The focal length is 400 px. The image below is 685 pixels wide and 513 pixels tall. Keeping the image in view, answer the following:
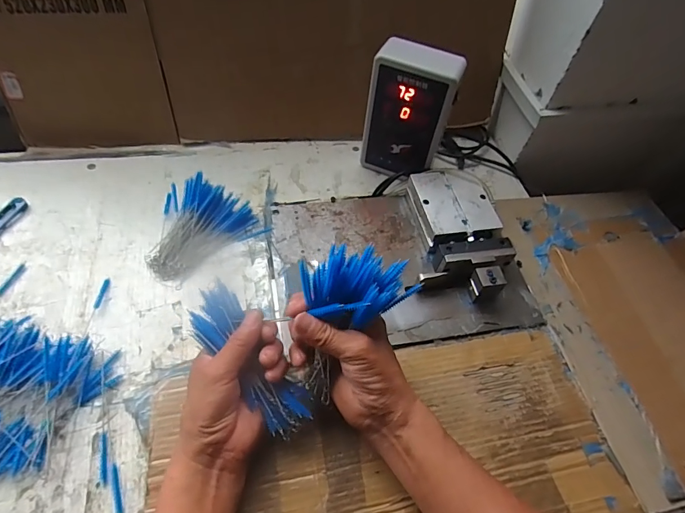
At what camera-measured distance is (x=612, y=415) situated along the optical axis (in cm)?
43.1

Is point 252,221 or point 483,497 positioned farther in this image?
point 252,221

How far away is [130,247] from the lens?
0.52m

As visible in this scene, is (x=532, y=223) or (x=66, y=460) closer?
(x=66, y=460)

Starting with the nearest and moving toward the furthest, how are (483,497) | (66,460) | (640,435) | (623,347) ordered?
(483,497) < (66,460) < (640,435) < (623,347)

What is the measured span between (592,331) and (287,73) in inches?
21.75

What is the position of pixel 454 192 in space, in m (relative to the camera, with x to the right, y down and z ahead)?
(0.155, -0.088, 0.553)

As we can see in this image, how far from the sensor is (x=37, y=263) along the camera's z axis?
49.4 cm

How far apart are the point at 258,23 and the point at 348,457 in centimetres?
56.9

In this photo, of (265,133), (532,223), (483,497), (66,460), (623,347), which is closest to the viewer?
(483,497)

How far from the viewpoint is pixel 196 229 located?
1.715 feet

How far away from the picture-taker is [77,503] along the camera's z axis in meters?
0.36

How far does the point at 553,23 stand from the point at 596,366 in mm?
462

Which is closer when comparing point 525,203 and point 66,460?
point 66,460

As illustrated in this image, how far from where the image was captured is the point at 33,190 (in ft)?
1.86

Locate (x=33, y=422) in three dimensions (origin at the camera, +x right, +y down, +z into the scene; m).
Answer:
(-0.286, 0.154, 0.382)

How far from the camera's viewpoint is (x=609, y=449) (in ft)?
1.36

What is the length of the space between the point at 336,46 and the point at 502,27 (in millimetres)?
266

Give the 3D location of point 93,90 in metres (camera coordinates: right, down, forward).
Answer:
(-0.358, -0.239, 0.590)

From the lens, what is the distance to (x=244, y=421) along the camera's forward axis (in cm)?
36.0

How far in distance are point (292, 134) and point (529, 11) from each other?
0.40m

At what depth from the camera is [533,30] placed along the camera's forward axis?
598 millimetres

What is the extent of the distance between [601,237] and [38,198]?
0.80m
